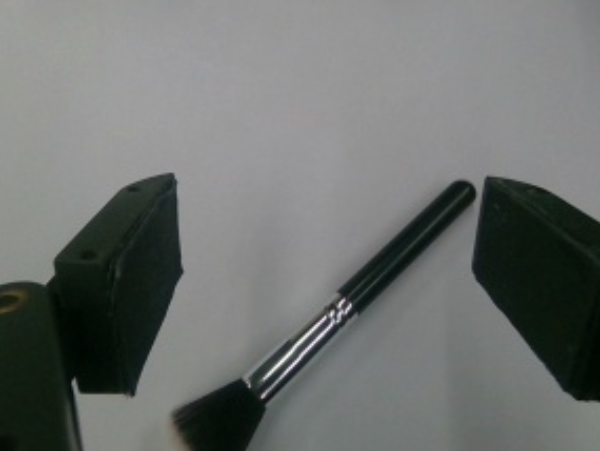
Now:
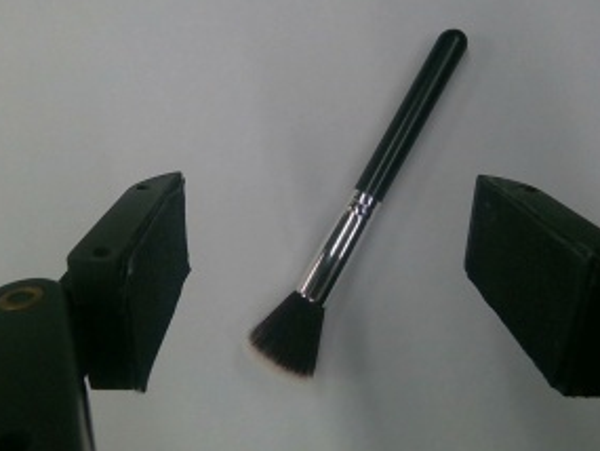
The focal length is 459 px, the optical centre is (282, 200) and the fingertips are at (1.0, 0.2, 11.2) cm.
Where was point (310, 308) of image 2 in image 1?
[251, 403]
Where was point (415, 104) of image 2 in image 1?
[419, 231]
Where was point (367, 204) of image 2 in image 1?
[344, 312]
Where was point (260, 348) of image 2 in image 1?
[180, 429]
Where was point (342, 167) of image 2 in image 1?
[326, 267]
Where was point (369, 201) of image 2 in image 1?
[347, 308]
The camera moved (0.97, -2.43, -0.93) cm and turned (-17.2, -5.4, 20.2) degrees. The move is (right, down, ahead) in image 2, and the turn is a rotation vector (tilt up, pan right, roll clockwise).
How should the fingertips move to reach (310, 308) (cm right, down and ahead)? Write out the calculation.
Same point in image 1: (251, 403)
Lens distortion: small
Without the rotation = (251, 403) rotated by (17.2, 5.4, -20.2) degrees = (338, 248)
Shift in y = 248 - 308 = -60 px
Pixels from centre = 248 - 200 = 48 px
Depth = (focal length · move down - pixels from centre · move ahead) / shift = (459 · (-2.43) - 48 · (-0.93)) / (-60) = (-1115.37 - (-44.64)) / (-60) = -1070.73 / (-60) = 17.8 cm
Right of the camera = (x - centre x) · depth / focal length = (310 - 282) · 17.8 / 459 = 1.1 cm
Down from the camera = (y - centre y) · depth / focal length = (308 - 200) · 17.8 / 459 = 4.2 cm
From the fingertips = (right, down, depth) - fingertips = (1.1, 4.2, 17.8) - (1.0, 0.2, 11.2) = (0.1, 4.0, 6.6) cm
Between the fingers? no
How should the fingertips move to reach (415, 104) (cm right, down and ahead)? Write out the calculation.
Same point in image 1: (419, 231)
Lens distortion: small
Without the rotation = (419, 231) rotated by (17.2, 5.4, -20.2) degrees = (451, 31)
Shift in y = 31 - 104 = -73 px
Pixels from centre = 31 - 200 = -169 px
Depth = (focal length · move down - pixels from centre · move ahead) / shift = (459 · (-2.43) - (-169) · (-0.93)) / (-73) = (-1115.37 - 157.17) / (-73) = -1272.54 / (-73) = 17.4 cm
Right of the camera = (x - centre x) · depth / focal length = (415 - 282) · 17.4 / 459 = 5.0 cm
Down from the camera = (y - centre y) · depth / focal length = (104 - 200) · 17.4 / 459 = -3.6 cm
From the fingertips = (right, down, depth) - fingertips = (5.0, -3.6, 17.4) - (1.0, 0.2, 11.2) = (4.0, -3.8, 6.2) cm
Between the fingers? no
